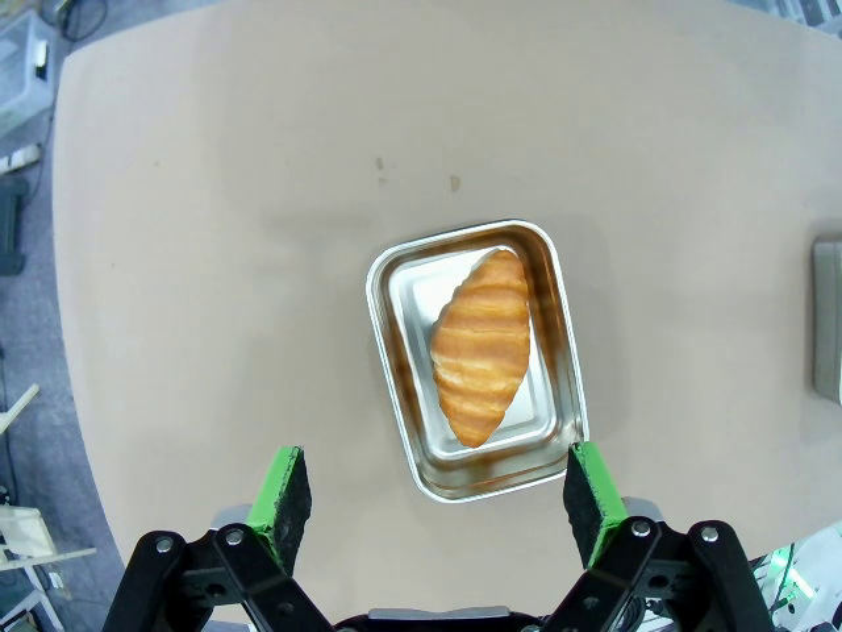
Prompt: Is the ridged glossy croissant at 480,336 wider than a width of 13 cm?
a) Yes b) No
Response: b

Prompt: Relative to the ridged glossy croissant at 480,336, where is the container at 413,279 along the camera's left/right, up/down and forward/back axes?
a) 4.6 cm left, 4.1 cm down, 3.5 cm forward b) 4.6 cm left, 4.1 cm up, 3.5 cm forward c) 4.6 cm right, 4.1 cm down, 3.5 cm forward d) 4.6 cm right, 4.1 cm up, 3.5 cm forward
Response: b

